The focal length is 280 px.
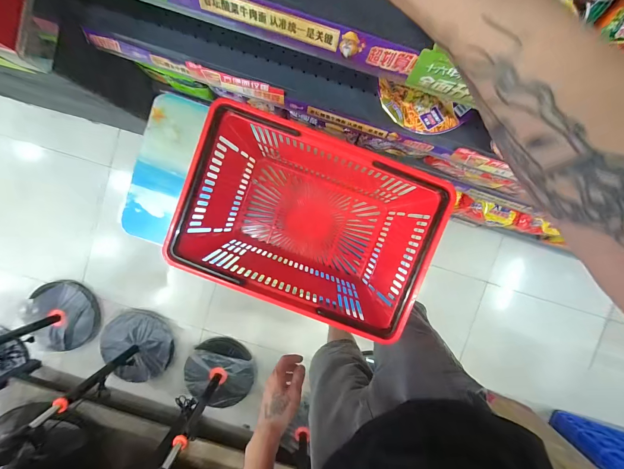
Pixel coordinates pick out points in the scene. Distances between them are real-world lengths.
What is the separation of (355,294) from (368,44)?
1.707ft

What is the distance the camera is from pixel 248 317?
1.378 meters

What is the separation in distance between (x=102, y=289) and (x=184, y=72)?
3.880ft

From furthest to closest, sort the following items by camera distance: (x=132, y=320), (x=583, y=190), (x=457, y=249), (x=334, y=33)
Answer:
(x=457, y=249)
(x=132, y=320)
(x=334, y=33)
(x=583, y=190)

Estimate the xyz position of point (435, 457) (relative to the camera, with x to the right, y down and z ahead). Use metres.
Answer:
(0.164, 0.296, 0.372)

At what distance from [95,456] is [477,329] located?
2.098 m

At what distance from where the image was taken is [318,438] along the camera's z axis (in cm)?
52.2

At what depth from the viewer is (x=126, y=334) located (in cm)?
132.0

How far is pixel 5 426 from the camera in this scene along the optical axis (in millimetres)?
1203

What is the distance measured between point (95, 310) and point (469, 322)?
6.165 feet

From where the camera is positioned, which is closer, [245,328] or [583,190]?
[583,190]

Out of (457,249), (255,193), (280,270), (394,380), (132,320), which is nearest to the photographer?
(394,380)

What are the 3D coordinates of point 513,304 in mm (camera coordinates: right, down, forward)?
(1139, 392, 1579)

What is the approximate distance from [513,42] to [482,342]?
205.4 centimetres

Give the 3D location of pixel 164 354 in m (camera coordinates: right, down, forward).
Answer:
(-0.705, 0.574, 1.337)

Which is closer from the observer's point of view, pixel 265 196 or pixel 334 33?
pixel 334 33

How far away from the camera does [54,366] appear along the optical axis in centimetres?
141.0

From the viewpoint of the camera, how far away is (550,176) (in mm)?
169

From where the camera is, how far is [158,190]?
2.620 ft

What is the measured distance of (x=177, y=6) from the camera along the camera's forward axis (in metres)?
0.351

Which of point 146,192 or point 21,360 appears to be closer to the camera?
point 146,192

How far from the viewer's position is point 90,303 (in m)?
1.356

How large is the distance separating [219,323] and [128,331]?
0.417 m
